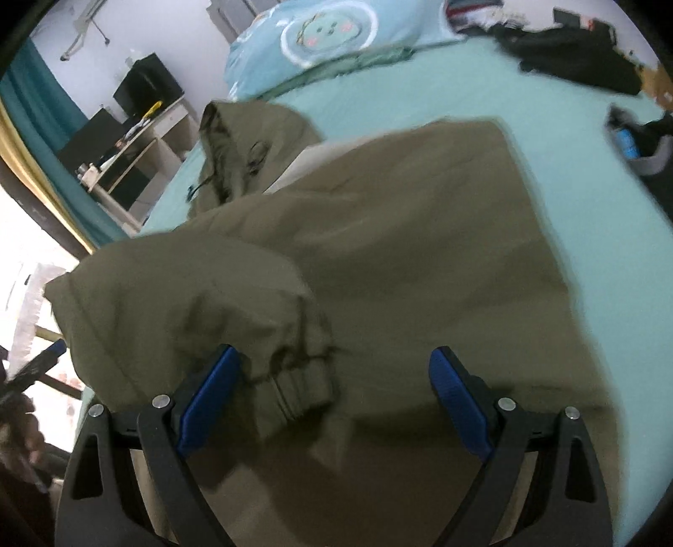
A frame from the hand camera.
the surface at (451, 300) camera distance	0.129 m
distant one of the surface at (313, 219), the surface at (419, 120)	The surface at (419, 120)
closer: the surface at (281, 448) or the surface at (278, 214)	The surface at (281, 448)
